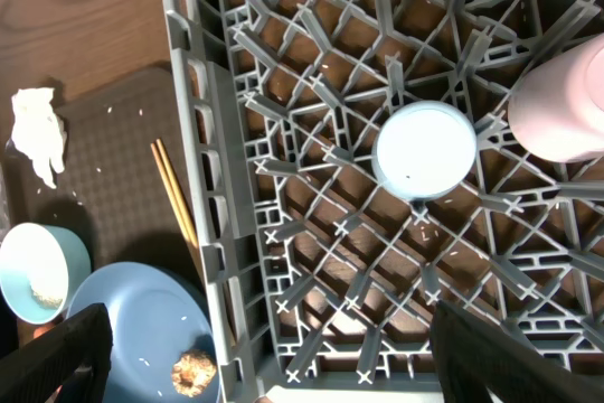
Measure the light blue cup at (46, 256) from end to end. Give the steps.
Physical size ≈ 12.0 cm
Opposite edges: (12, 308), (65, 228)
Size in the image = √((65 − 12)² + (308 − 228)²) = 96 px
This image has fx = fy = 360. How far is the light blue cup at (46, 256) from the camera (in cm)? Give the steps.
Depth = focal length × physical size ÷ size in the image = 360 × 12.0 ÷ 96 = 45.0 cm
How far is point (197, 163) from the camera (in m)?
0.286
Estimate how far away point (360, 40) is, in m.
0.328
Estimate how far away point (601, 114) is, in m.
0.187
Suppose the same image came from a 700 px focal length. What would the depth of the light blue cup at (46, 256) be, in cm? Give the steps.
Depth = focal length × physical size ÷ size in the image = 700 × 12.0 ÷ 96 = 87.5 cm
